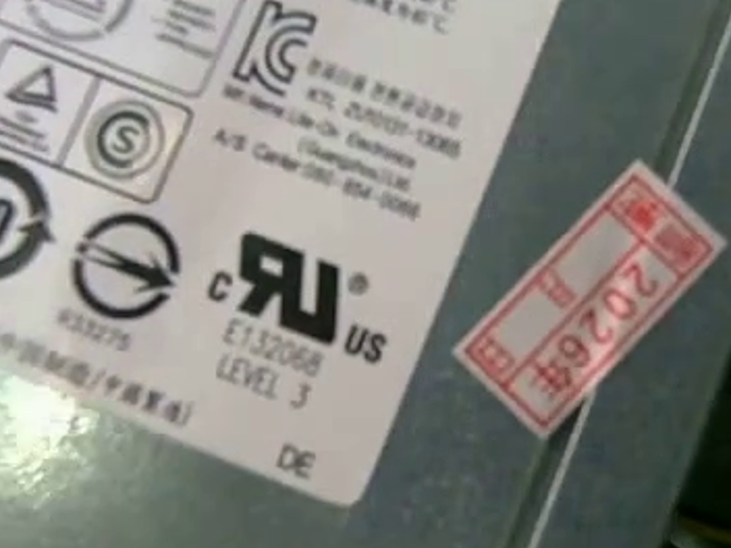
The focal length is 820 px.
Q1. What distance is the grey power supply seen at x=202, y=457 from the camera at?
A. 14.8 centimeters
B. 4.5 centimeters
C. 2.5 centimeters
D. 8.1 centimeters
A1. B.

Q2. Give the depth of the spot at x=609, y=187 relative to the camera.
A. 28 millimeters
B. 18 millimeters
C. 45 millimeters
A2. C.

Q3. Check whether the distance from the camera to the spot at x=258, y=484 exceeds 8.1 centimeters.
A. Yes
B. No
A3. B.

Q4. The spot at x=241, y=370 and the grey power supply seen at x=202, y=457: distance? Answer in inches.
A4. 0.2 inches.

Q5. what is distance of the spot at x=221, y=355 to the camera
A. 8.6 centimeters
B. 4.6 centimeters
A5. B.

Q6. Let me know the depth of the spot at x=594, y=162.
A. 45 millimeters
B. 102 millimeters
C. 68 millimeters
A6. A.

